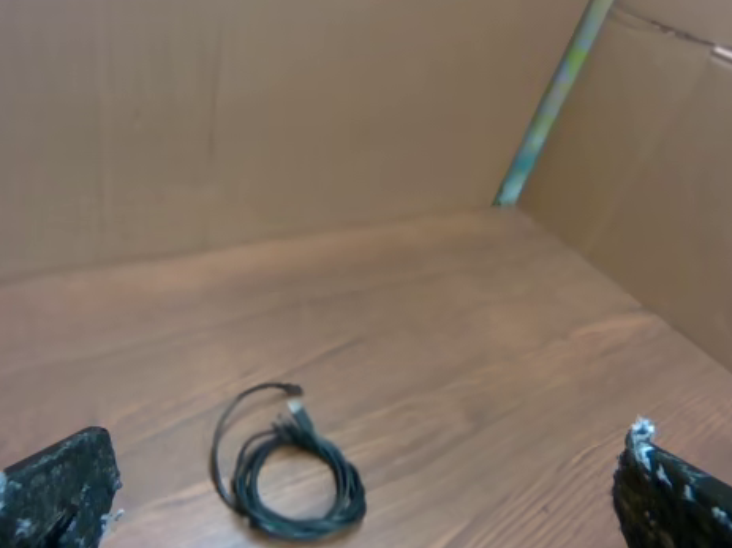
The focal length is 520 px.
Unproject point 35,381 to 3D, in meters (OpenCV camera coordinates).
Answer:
(-0.367, 0.119, 0.569)

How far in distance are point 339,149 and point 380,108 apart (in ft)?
0.31

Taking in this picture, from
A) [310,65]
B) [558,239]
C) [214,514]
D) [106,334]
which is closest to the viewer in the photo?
[214,514]

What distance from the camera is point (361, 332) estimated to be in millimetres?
754

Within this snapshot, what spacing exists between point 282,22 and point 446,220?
54.1cm

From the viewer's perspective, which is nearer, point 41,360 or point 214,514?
point 214,514

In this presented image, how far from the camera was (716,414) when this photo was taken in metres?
0.81

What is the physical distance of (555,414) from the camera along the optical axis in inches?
28.30

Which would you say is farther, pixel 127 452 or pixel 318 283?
pixel 318 283

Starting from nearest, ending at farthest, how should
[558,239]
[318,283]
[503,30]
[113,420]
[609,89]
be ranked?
[113,420], [318,283], [503,30], [609,89], [558,239]

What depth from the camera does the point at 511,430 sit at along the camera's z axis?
26.72 inches

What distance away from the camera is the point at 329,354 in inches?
27.78

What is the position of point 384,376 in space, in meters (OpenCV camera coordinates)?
(0.026, 0.139, 0.698)

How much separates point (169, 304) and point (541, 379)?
549mm

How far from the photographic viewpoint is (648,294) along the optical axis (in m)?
1.00

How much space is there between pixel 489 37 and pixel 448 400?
611mm

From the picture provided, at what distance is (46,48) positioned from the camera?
1.797 ft

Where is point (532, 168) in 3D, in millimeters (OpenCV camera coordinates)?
(382, -243, 1176)

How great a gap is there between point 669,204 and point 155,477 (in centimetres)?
94.5

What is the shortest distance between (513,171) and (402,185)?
0.33 metres

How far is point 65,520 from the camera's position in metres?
0.08

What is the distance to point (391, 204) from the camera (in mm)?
1001

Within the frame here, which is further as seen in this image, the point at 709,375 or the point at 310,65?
the point at 709,375
